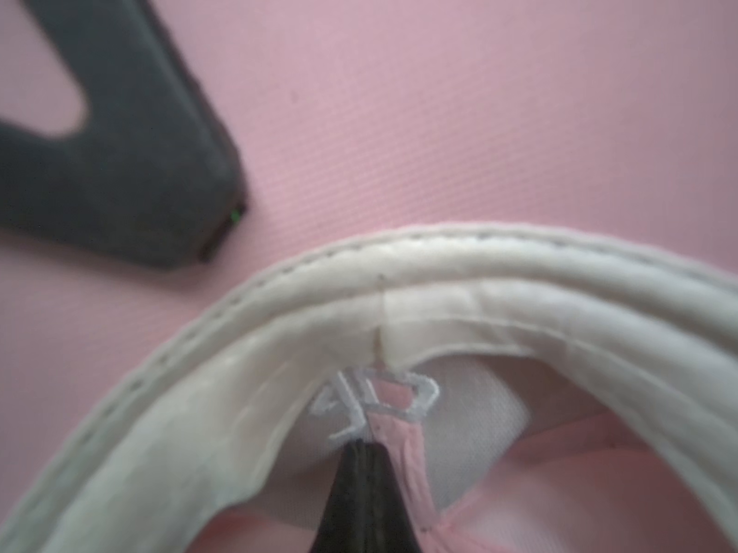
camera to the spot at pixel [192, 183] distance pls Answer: 50 mm
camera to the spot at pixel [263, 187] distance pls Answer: 54 mm
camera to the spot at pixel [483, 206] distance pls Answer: 54 mm
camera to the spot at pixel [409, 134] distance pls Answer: 55 mm
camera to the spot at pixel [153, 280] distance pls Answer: 56 mm
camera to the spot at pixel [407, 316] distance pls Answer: 61 mm
